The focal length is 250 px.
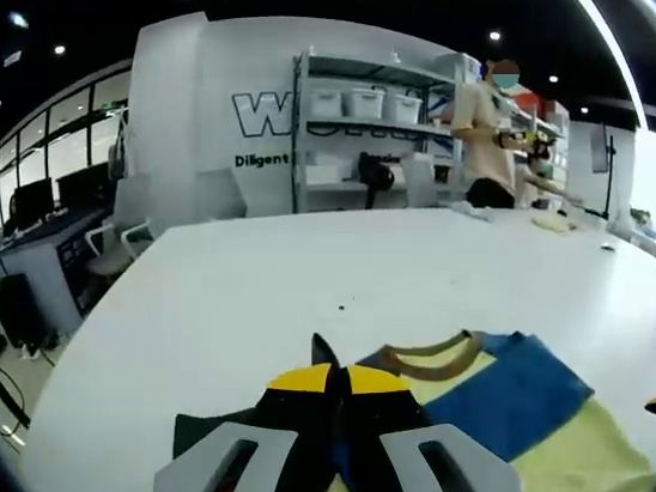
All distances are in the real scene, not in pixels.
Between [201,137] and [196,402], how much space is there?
95.72 inches

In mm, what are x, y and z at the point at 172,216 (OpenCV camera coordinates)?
(-1449, -286, 2048)

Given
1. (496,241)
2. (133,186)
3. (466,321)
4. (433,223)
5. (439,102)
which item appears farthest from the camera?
(439,102)

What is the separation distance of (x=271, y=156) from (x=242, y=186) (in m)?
0.405

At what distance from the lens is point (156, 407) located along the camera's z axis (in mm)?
183

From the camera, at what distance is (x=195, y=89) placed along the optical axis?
1.780 metres

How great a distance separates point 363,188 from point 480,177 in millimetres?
1001

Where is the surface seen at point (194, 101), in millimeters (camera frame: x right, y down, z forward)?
(-1240, -1329, 1824)

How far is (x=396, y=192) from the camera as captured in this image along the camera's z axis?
252.9 centimetres

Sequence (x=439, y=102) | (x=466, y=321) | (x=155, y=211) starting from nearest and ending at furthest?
(x=466, y=321) → (x=155, y=211) → (x=439, y=102)

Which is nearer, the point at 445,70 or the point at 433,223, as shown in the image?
the point at 433,223

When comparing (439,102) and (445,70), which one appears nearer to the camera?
(445,70)

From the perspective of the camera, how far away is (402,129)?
2.463 metres

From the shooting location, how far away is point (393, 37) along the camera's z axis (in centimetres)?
213.5

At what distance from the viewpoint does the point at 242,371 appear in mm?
252

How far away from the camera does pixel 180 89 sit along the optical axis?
1702 millimetres

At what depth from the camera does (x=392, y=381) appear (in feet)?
0.273

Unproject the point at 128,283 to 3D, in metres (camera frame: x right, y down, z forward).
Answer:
(-0.439, 0.077, 0.427)

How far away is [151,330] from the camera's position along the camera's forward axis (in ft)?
0.985

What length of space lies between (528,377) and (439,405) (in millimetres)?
123

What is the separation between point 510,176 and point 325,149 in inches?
69.96

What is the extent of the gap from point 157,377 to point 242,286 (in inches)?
9.11

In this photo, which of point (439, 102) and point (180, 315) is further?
point (439, 102)
